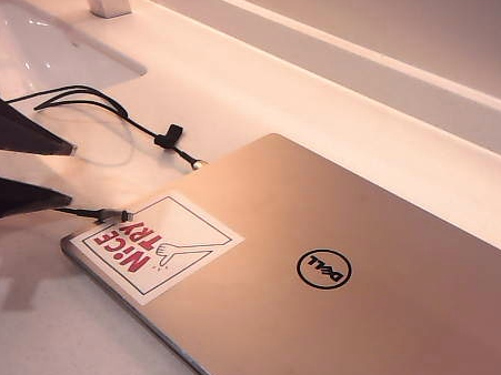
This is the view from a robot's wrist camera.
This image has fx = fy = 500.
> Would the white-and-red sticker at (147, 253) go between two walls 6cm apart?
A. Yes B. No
B
